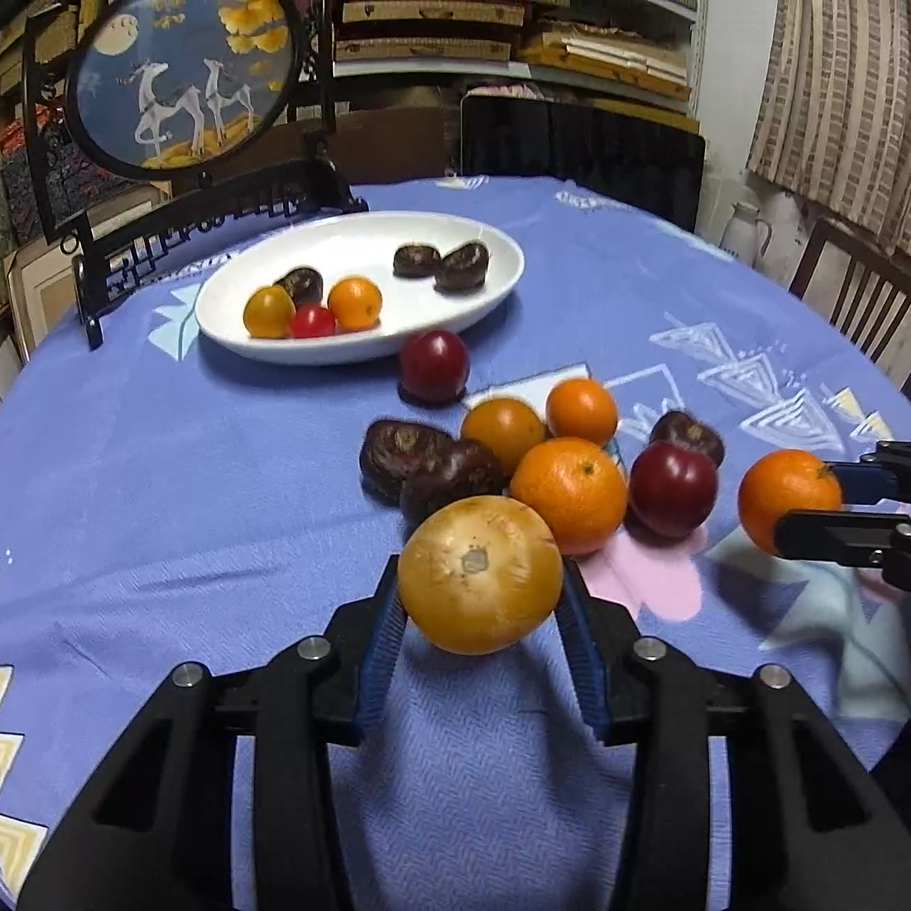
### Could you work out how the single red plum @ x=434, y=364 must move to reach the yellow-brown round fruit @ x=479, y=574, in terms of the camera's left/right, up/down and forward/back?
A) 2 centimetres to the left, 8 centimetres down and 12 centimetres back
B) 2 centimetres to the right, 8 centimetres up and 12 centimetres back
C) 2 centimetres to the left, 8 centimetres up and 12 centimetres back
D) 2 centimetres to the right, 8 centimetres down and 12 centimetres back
D

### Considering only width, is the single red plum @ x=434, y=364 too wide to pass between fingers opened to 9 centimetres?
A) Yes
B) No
B

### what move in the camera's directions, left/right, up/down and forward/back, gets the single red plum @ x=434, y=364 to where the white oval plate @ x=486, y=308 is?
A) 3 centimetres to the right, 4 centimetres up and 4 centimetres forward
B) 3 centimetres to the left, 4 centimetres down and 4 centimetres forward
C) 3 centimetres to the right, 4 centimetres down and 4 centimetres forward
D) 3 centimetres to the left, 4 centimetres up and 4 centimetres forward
A

